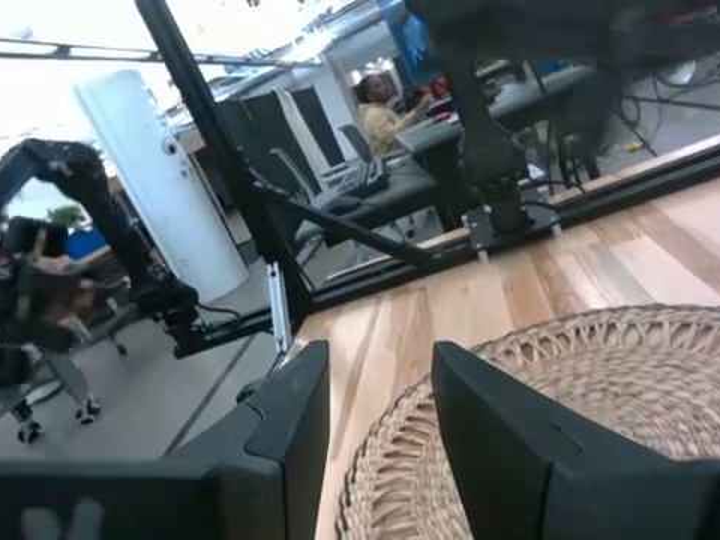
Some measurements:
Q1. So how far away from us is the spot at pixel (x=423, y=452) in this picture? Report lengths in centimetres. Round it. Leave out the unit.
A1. 40

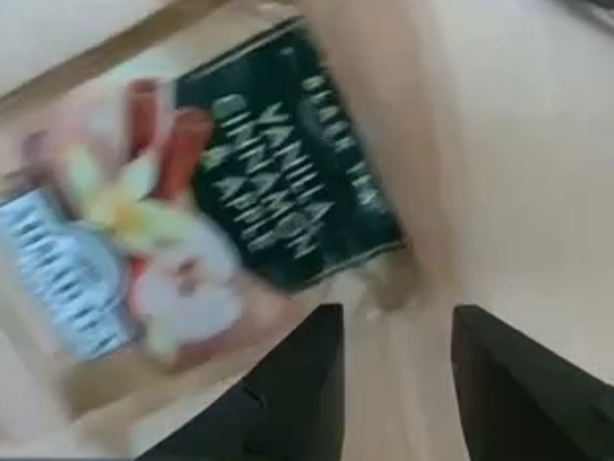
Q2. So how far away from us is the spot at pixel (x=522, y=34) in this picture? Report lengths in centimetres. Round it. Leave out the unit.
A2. 11

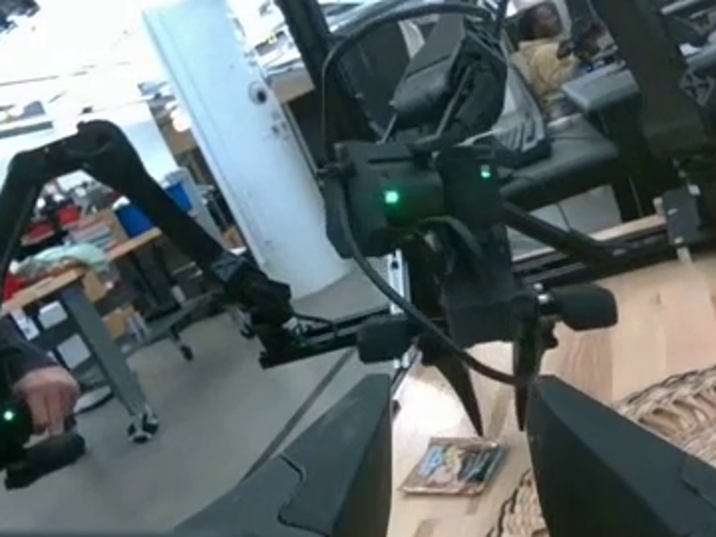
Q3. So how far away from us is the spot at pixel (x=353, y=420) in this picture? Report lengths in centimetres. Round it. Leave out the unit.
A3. 9

